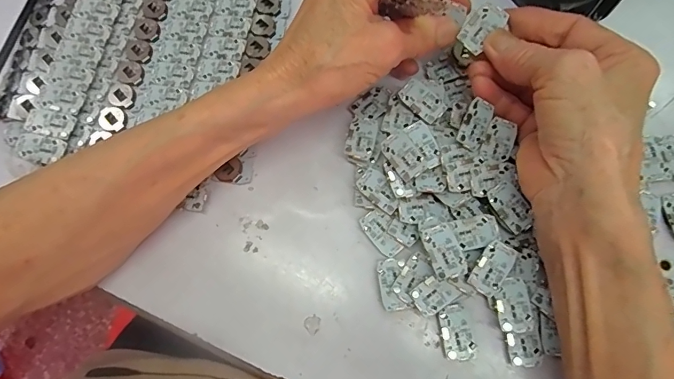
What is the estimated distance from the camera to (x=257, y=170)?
270 mm

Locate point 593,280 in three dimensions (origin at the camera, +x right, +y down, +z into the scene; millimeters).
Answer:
(116, 41, 187)

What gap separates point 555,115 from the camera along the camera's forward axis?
19.5cm

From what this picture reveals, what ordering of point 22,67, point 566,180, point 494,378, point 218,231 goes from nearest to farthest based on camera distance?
point 566,180 → point 494,378 → point 218,231 → point 22,67

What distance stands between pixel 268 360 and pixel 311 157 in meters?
0.125

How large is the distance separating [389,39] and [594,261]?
0.468 ft

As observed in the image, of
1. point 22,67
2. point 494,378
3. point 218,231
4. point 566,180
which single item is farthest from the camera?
point 22,67

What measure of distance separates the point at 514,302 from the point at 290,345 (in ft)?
0.421

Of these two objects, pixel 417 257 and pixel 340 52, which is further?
pixel 417 257

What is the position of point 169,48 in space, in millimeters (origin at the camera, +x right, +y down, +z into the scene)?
(-119, -100, 294)

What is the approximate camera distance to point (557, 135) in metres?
0.194

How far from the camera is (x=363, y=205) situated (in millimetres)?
257

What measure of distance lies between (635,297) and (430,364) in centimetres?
10.7

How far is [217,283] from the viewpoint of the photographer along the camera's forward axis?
25.2cm

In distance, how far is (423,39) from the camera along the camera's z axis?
0.770 feet

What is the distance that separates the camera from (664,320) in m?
0.174

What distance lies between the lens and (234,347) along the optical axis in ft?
0.795

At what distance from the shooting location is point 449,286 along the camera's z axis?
234 millimetres

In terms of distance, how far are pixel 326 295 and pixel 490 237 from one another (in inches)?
3.96

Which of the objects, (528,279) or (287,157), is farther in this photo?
(287,157)

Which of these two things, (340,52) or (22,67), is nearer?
(340,52)

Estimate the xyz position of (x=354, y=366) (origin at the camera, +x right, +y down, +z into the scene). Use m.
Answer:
(0.010, 0.101, 0.236)

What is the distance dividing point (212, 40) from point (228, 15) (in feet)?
0.073
